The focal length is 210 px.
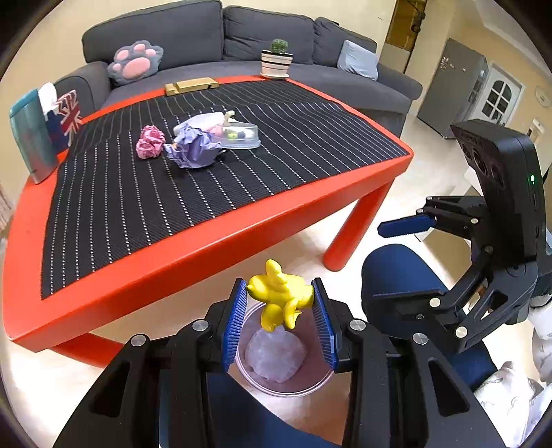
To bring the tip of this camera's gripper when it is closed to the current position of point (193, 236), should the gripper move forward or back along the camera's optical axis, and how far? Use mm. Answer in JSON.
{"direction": "forward", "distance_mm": 31}

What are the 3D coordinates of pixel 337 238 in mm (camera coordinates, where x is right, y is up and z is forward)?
(177, -17, 621)

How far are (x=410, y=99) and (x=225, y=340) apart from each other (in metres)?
2.016

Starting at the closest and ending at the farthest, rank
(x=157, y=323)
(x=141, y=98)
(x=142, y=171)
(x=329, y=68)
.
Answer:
1. (x=142, y=171)
2. (x=141, y=98)
3. (x=157, y=323)
4. (x=329, y=68)

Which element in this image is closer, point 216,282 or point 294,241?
point 216,282

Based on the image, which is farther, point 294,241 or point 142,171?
point 294,241

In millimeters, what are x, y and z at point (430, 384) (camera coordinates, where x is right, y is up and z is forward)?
(47, -47, 40)

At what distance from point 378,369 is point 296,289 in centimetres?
5.9

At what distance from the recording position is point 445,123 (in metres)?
2.139

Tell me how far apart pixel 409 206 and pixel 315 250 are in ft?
2.176

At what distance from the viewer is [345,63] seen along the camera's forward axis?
3.700ft

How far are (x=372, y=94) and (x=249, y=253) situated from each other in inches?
53.03

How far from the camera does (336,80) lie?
2.825 feet

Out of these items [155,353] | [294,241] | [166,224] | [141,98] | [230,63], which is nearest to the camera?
[155,353]

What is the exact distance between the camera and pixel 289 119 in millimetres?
323

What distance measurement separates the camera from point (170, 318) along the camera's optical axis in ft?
1.722

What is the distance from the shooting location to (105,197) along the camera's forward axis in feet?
0.561

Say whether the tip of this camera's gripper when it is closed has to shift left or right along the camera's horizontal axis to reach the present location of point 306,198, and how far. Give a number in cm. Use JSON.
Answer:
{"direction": "right", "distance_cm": 2.8}

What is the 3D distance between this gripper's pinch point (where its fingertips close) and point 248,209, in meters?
0.084

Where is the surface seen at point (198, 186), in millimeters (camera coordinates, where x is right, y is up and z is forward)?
(-78, 45, 194)

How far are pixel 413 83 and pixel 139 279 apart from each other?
200.8cm

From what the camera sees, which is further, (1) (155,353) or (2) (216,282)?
(2) (216,282)

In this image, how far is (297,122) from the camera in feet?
1.047

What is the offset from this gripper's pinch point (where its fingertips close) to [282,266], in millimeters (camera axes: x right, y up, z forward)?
(14, -73, 559)

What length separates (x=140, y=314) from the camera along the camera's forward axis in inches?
20.07

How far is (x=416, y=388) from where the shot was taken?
0.138 ft

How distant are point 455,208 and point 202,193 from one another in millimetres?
241
